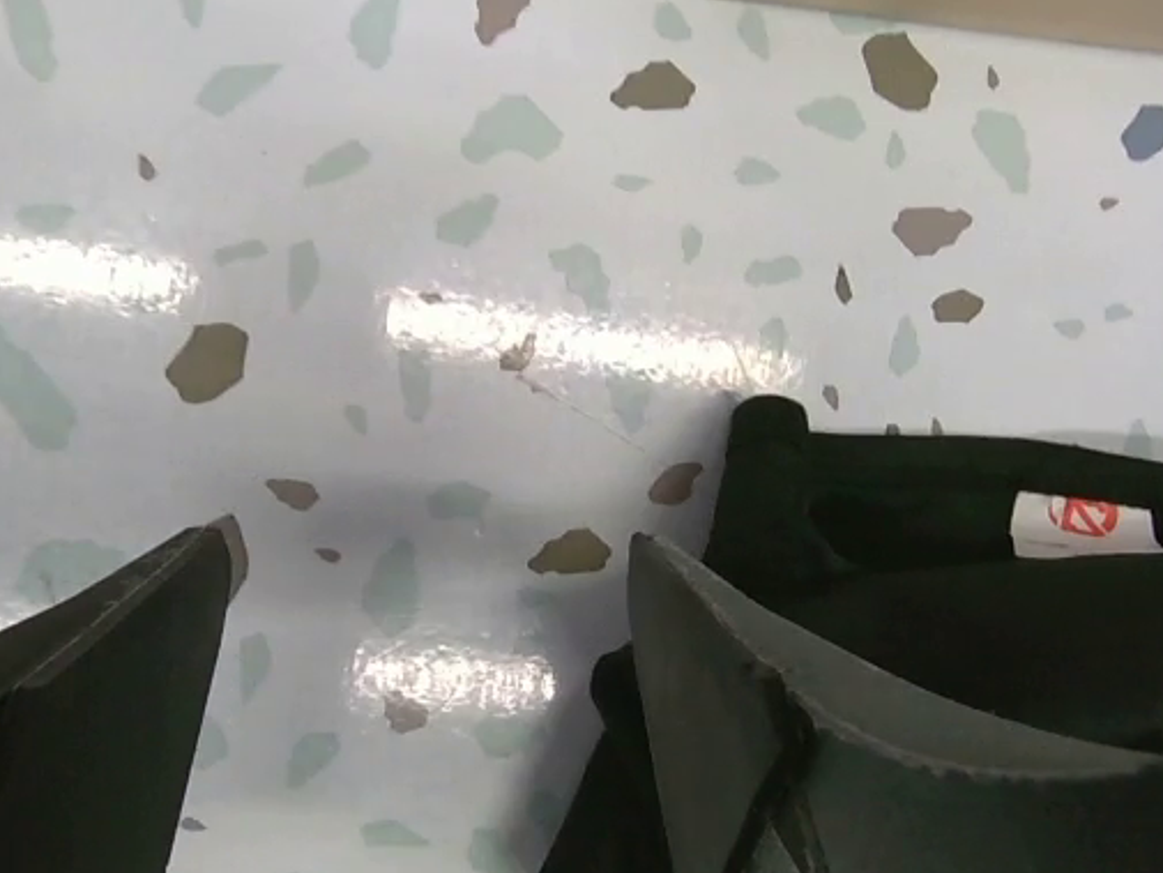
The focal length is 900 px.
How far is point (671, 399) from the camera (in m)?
0.208
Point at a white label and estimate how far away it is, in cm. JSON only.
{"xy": [1051, 524], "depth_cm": 21.6}
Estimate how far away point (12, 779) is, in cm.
7.9
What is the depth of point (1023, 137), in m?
0.219
